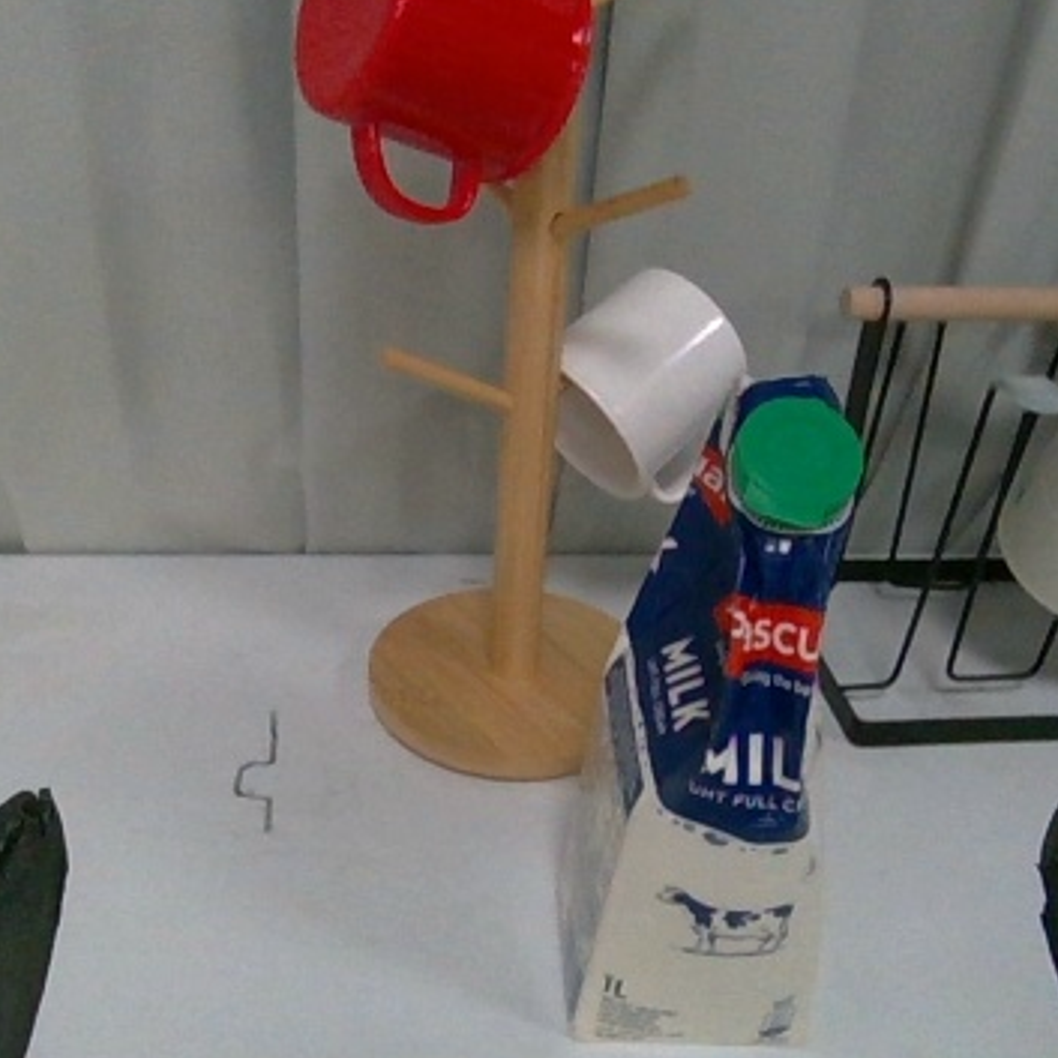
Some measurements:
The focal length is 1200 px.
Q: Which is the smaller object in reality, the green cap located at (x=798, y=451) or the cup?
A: The green cap
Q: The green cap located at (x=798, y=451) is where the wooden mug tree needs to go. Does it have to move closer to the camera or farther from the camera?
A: Closer
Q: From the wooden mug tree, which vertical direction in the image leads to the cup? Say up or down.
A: Up
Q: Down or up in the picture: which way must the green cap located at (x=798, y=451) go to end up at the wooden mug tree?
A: Down
